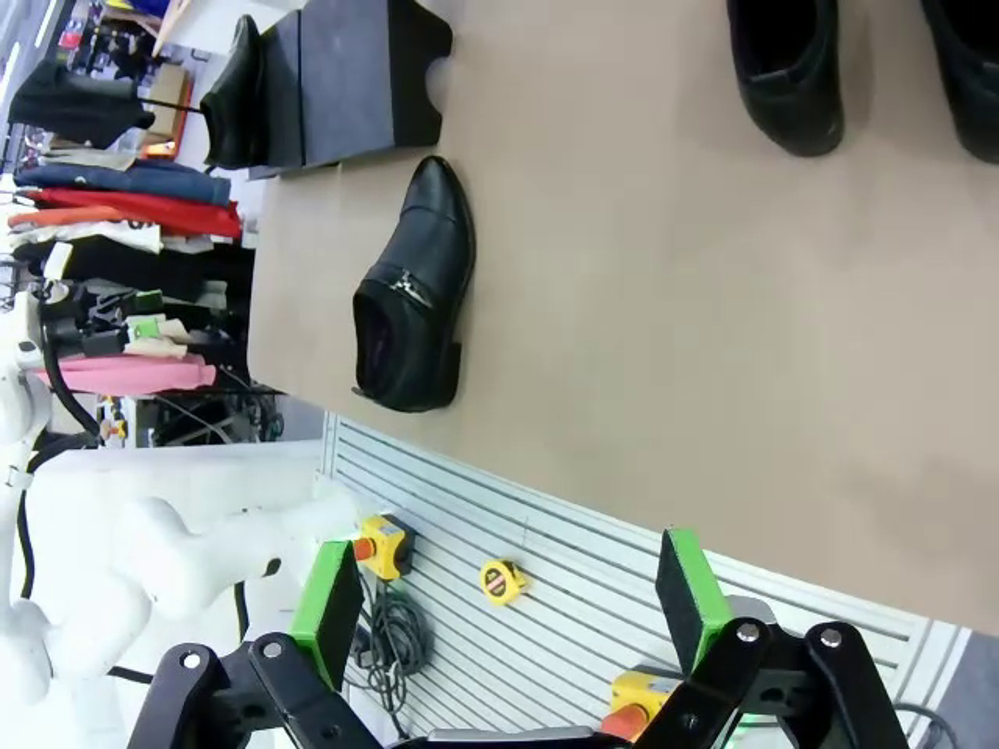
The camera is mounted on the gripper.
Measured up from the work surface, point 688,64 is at 0 inches.
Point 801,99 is 3 inches above the work surface.
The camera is 16 inches above the work surface.
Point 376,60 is 3 inches above the work surface.
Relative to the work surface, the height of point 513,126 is 0 inches.
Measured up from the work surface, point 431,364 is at 2 inches.
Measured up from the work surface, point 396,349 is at 3 inches.
